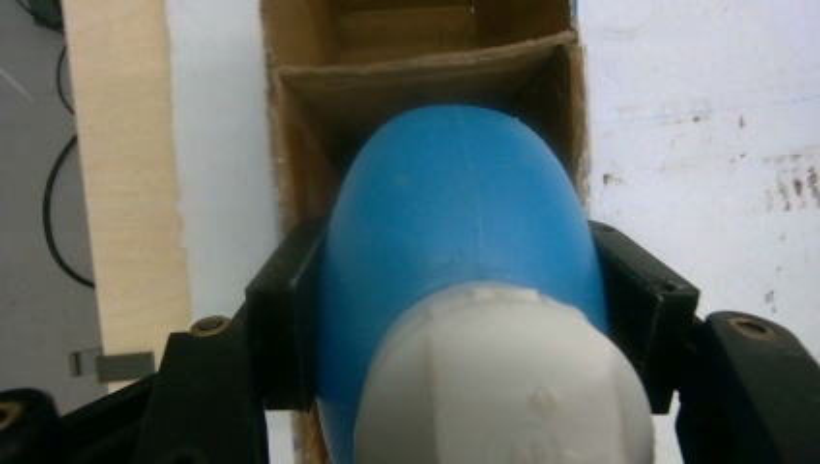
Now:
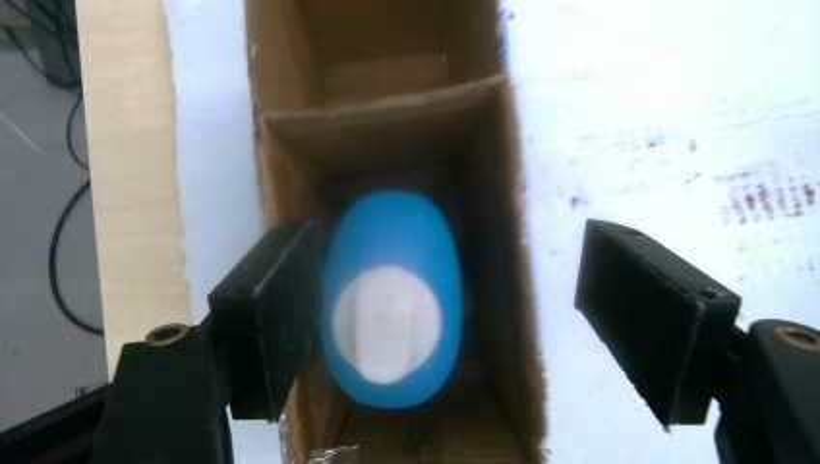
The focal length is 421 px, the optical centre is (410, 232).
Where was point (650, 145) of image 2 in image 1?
[695, 120]
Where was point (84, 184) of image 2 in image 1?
[74, 135]
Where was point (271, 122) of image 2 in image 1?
[288, 78]
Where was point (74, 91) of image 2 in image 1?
[61, 32]
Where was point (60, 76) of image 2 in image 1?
[47, 14]
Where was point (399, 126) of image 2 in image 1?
[435, 88]
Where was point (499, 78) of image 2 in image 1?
[566, 36]
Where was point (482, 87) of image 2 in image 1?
[545, 47]
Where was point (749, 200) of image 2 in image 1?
[797, 184]
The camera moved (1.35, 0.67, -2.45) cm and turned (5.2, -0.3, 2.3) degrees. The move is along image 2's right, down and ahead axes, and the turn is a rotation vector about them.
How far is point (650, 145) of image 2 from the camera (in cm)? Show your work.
In image 1: (695, 120)
Lens distortion: small
With the camera's turn undone = (695, 120) rotated by (-5.2, 0.3, -2.3) degrees = (688, 149)
Disparity in x = 688 - 650 = 38 px
Pixels from centre = 688 - 410 = 278 px
Depth = (focal length * move right - pixels from centre * move ahead) / disparity = (421 * 1.35 - 278 * (-2.45)) / 38 = (568.35 - (-681.1)) / 38 = 1249.45 / 38 = 32.9 cm
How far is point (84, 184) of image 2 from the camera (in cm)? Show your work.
In image 1: (74, 135)
Lens distortion: small
With the camera's turn undone = (74, 135) rotated by (-5.2, 0.3, -2.3) degrees = (80, 188)
Disparity in x = 80 - 84 = -4 px, too small to triangulate
Depth ~ 102.2 cm
